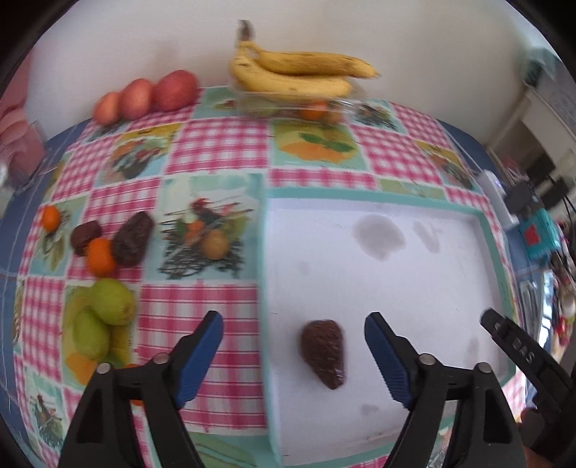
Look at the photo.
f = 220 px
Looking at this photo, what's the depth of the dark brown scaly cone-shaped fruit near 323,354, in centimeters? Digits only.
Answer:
14.0
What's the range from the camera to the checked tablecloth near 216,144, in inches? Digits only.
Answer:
9.3
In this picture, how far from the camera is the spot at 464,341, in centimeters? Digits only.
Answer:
17.6
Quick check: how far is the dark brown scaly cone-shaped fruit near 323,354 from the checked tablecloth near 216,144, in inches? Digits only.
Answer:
9.9
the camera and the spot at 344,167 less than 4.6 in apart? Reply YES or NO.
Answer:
NO
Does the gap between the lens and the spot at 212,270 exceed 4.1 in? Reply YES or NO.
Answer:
YES
